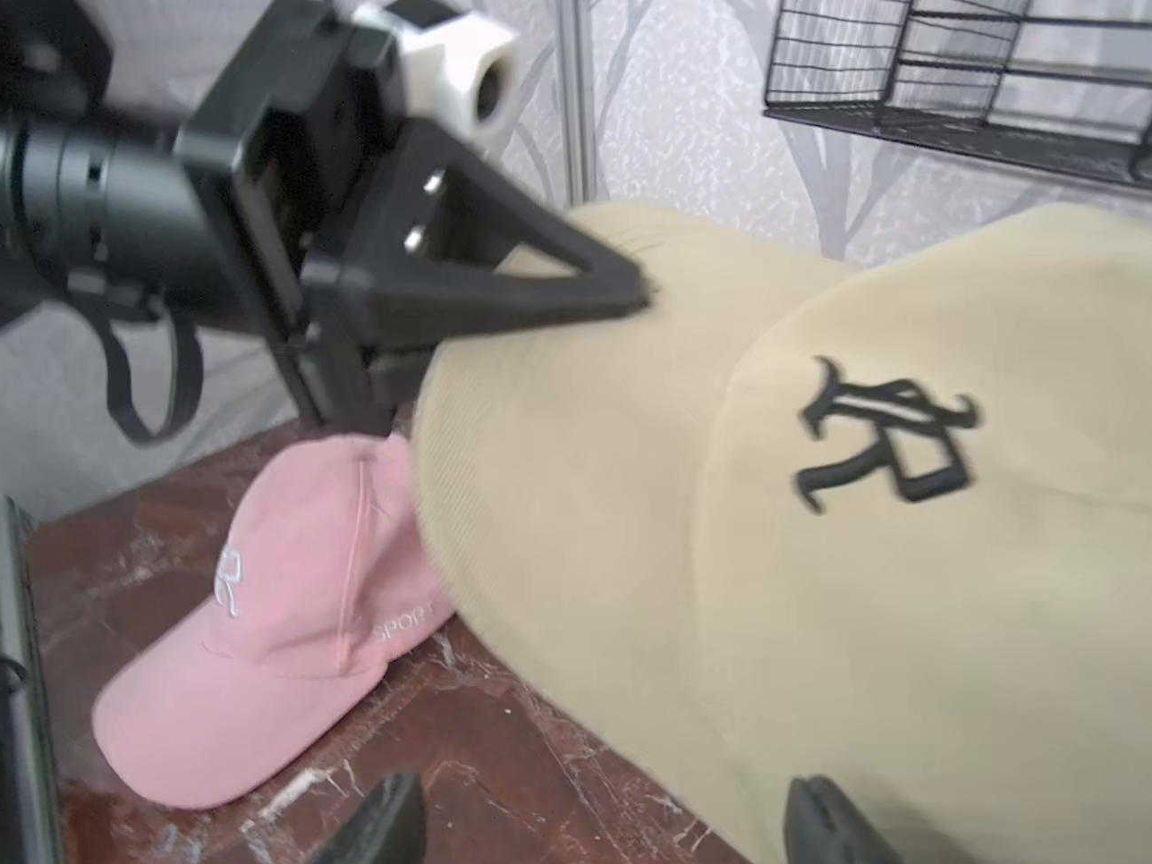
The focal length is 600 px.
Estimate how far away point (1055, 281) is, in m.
0.143
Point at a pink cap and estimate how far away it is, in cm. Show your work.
Pixel: (281, 639)
Edges: (218, 561), (353, 706)
Apparent size = sqrt((353 - 218)^2 + (706 - 561)^2) = 198 px
Actual size ≈ 12.4 cm
Depth = focal length * actual size / apparent size = 600 * 12.4 / 198 = 37.6 cm
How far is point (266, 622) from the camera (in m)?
0.378
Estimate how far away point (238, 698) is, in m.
0.388
